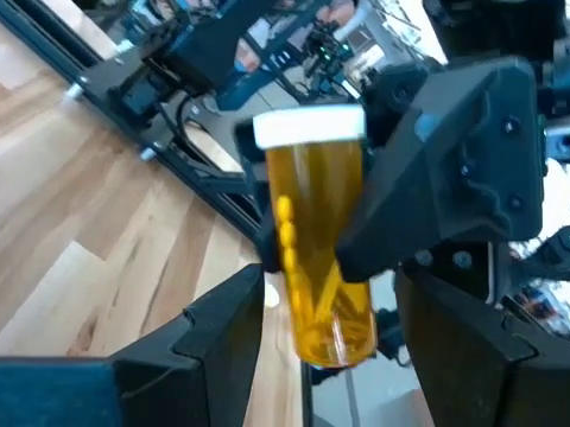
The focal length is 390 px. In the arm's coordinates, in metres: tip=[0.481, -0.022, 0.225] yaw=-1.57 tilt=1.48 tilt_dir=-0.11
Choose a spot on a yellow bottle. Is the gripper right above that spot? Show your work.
Yellow bottle: pixel (309, 136)
Where the gripper would land: (338, 283)
Error right in the picture ≈ -0.037 m
Error up in the picture ≈ 0.004 m
Picture right, in the arm's axes = (cos(yaw), sin(yaw)) = (cos(-1.57), sin(-1.57)) = (0.001, -1.000)
Picture up, in the arm's axes = (-sin(yaw), cos(yaw)) = (1.000, 0.001)
Move = error right · picture right + error up · picture up = -0.037 · (0.001, -1.000) + 0.004 · (1.000, 0.001) = (0.004, 0.037) m
Goal = tip + move = (0.481, -0.022) + (0.004, 0.037) = (0.485, 0.015) m
Length of the move = √(0.004² + 0.037²) = 0.037 m
Lined up (within 0.02 m)? 0.037 ≥ 0.02, so no
